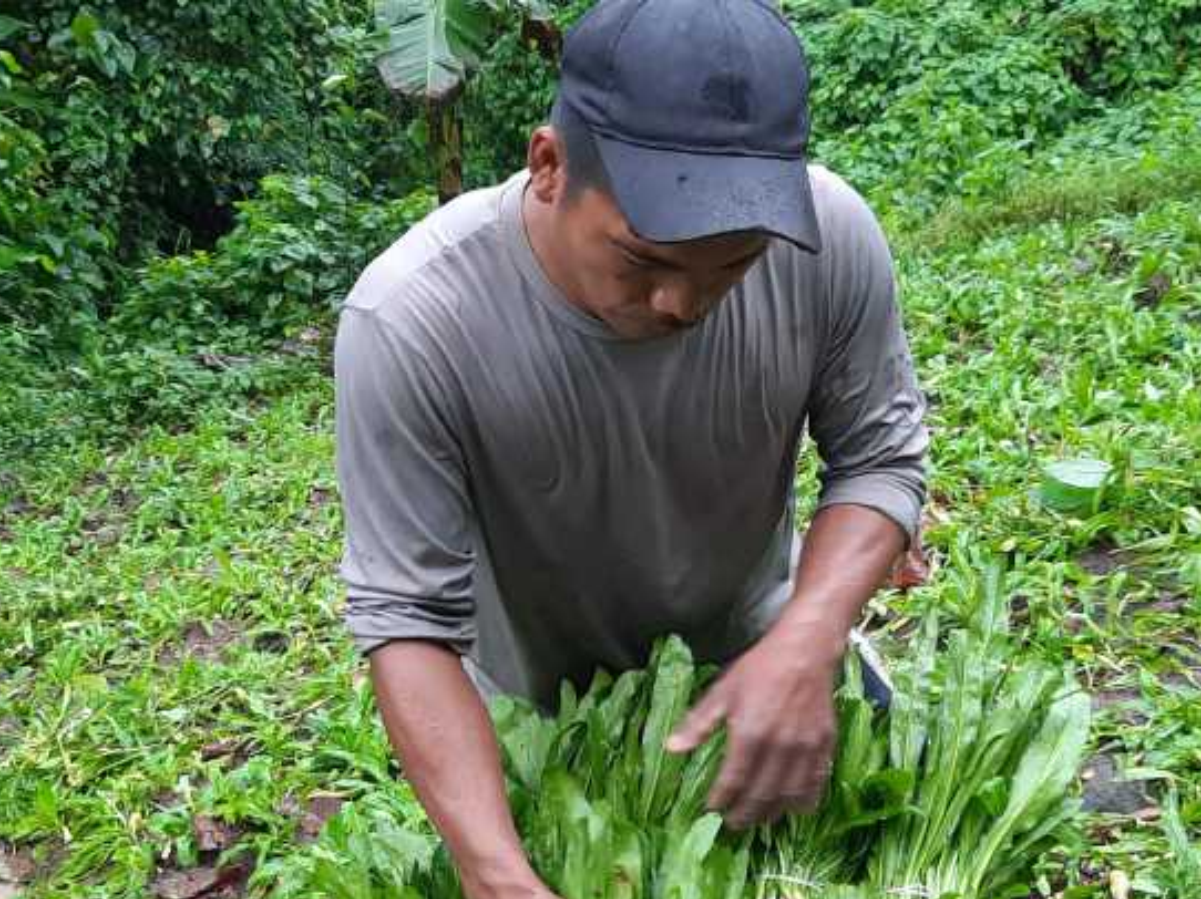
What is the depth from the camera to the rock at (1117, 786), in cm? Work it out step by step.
Opposite edges: (1083, 789), (1150, 789)
Physical span across the line of sight ≈ 13.9 cm
Span in pixels = 1150 - 1083 = 67 px
Focal length ≈ 1430 px
Depth = focal length * physical span / span in pixels = 1430 * 13.9 / 67 = 296.7 cm
